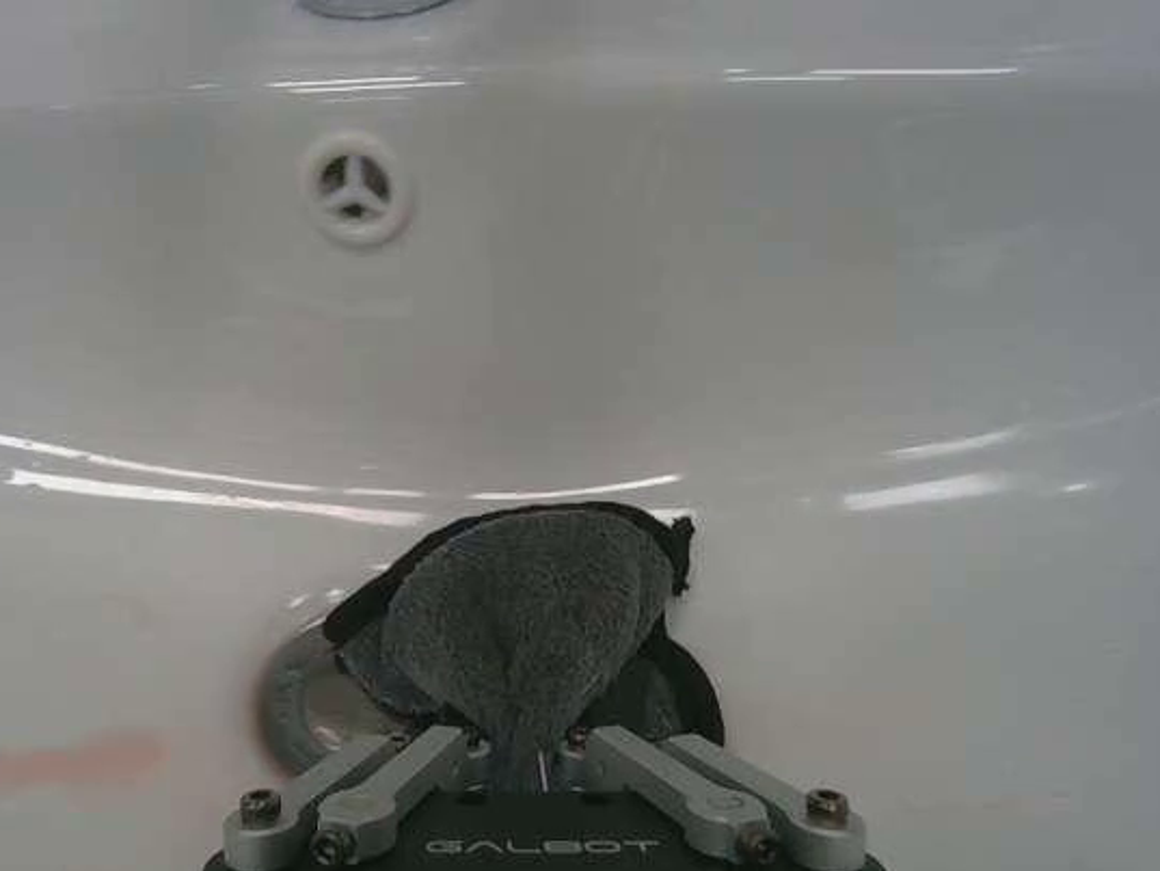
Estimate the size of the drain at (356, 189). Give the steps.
Actual size ≈ 2.8 cm
Edges: (356, 135), (356, 245)
Apparent size = 245 − 135 = 110 px
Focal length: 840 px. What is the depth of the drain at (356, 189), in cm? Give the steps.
Depth = focal length × actual size / apparent size = 840 × 2.8 / 110 = 21.4 cm
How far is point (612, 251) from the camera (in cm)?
22.5
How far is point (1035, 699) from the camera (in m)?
0.22
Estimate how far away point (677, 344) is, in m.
0.24
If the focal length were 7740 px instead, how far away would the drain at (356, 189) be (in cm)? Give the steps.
Depth = focal length × actual size / apparent size = 7740 × 2.8 / 110 = 197.0 cm
